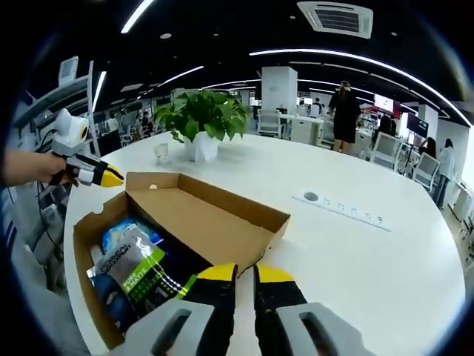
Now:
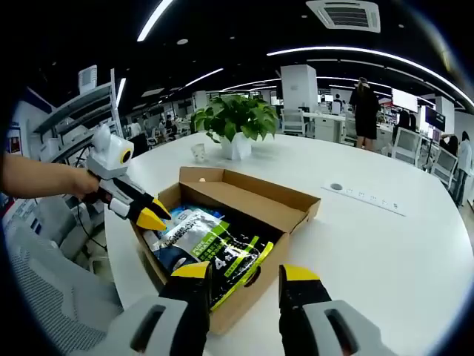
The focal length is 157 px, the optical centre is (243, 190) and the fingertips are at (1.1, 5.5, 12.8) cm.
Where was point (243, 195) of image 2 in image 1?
[195, 209]
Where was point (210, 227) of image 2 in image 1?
[144, 255]
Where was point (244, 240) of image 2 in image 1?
[178, 280]
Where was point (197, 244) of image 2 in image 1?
[128, 277]
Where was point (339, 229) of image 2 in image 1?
[313, 252]
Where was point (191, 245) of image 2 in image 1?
[123, 276]
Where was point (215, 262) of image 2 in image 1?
[145, 304]
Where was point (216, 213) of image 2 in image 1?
[155, 235]
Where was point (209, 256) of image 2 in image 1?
[139, 294]
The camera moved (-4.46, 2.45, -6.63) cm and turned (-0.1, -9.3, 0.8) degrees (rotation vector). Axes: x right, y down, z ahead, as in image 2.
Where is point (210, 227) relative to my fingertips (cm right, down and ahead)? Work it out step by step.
Match in image 1: (144, 255)
Lens distortion: too large to triangulate
Depth by eye ≈ 24.0 cm
Right of the camera ≈ -5.2 cm
Down from the camera ≈ 5.8 cm
From the fingertips = (right, down, depth) − fingertips = (-5.2, 5.8, 24.0) − (1.1, 5.5, 12.8) = (-6.3, 0.3, 11.2) cm
Would closing now pinch that exact spot? no
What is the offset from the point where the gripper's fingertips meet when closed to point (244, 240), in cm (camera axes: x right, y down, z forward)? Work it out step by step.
Match in image 1: (178, 280)
Lens distortion: too large to triangulate
Depth by eye ≈ 21.2 cm
Right of the camera ≈ 0.1 cm
Down from the camera ≈ 7.0 cm
From the fingertips = (right, down, depth) − fingertips = (0.1, 7.0, 21.2) − (1.1, 5.5, 12.8) = (-1.0, 1.5, 8.4) cm
Would closing now pinch that exact spot? no
